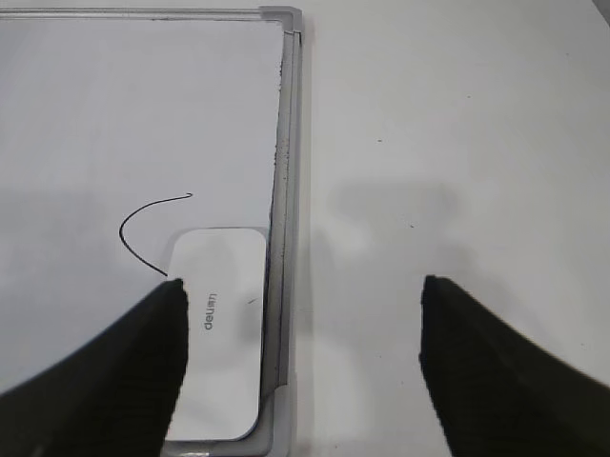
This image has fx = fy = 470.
Aiming the tool tip at the eraser seen at <224, 328> without moving forward requires 0.043 m to the left and 0.101 m down.
The axial distance from the jaws to the eraser seen at <224, 328> is 0.120 m.
